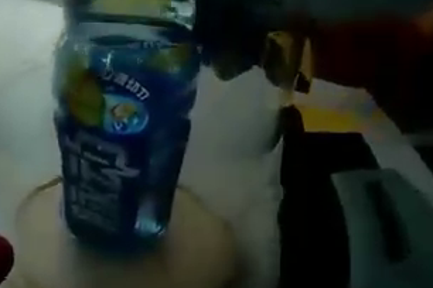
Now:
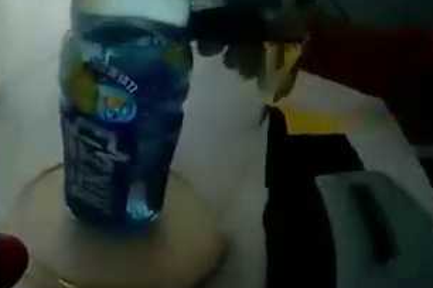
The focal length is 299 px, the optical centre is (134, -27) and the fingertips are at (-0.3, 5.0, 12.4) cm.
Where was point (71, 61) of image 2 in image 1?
[68, 69]
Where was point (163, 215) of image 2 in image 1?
[170, 231]
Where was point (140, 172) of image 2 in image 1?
[150, 187]
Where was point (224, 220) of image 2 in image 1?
[232, 233]
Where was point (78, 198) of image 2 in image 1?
[80, 219]
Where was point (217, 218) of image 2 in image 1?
[225, 230]
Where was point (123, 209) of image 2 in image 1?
[132, 227]
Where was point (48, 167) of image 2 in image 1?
[40, 184]
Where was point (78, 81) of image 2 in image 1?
[79, 90]
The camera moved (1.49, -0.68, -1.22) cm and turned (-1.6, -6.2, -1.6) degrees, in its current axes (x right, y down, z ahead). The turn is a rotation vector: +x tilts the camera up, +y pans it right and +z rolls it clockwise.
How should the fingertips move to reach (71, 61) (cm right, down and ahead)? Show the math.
Match in image 1: (68, 69)
Lens distortion: small
Without the rotation = (68, 69) rotated by (1.6, 6.2, 1.6) degrees = (99, 57)
Disparity in x = 99 - 71 = 28 px
Pixels from centre = 99 - 134 = -35 px
Depth = (focal length × move right - pixels from centre × move ahead) / disparity = (299 × 1.49 - (-35) × (-1.22)) / 28 = (445.51 - 42.7) / 28 = 402.81 / 28 = 14.4 cm
Right of the camera ≈ -3.2 cm
Down from the camera ≈ 4.4 cm
From the fingertips = (right, down, depth) - fingertips = (-3.2, 4.4, 14.4) - (-0.3, 5.0, 12.4) = (-2.9, -0.6, 2.0) cm
Between the fingers? no
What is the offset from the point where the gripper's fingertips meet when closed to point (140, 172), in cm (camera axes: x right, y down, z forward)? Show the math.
Match in image 1: (150, 187)
Lens distortion: large, but it mostly cancels out here
Without the rotation = (150, 187) rotated by (1.6, 6.2, 1.6) degrees = (176, 178)
Disparity in x = 176 - 140 = 36 px
Pixels from centre = 176 - 134 = 42 px
Depth = (focal length × move right - pixels from centre × move ahead) / disparity = (299 × 1.49 - 42 × (-1.22)) / 36 = (445.51 - (-51.24)) / 36 = 496.75 / 36 = 13.8 cm
Right of the camera ≈ 0.4 cm
Down from the camera ≈ 11.0 cm
From the fingertips = (right, down, depth) - fingertips = (0.4, 11.0, 13.8) - (-0.3, 5.0, 12.4) = (0.7, 6.0, 1.4) cm
Between the fingers? no
